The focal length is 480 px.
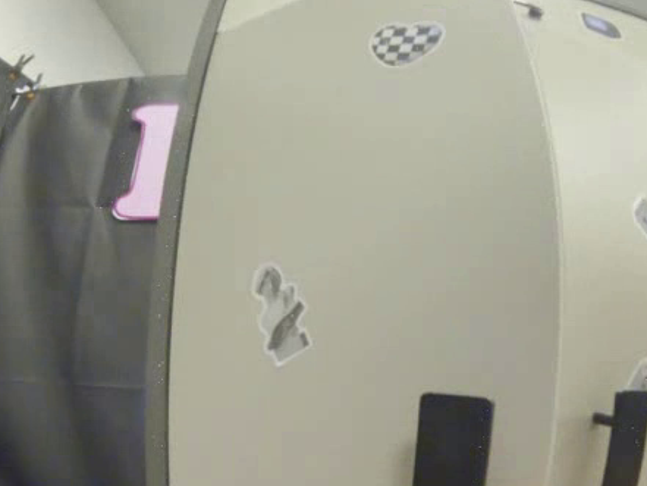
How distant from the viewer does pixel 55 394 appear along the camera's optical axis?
73.0cm

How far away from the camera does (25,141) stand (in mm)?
951

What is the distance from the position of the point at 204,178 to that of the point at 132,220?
63.1 centimetres

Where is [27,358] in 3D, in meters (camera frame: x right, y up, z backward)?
(-0.570, -0.218, -0.745)

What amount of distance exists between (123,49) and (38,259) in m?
1.926

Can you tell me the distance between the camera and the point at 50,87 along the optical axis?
1.034 metres

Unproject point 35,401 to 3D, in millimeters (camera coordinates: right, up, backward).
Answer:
(-545, -305, -714)

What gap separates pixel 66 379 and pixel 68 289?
200mm

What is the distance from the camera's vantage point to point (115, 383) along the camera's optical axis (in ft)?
2.501

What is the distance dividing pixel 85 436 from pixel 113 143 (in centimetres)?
71.6

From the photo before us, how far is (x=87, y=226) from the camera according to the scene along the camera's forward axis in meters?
0.889

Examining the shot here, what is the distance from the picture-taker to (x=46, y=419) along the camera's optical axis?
704mm

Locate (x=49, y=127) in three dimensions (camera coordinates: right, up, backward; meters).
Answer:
(-0.643, 0.363, -0.978)

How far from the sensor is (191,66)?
0.415 metres

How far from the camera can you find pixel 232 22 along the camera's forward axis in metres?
0.413

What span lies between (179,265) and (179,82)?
2.965 feet

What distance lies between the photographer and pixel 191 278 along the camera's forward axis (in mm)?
328
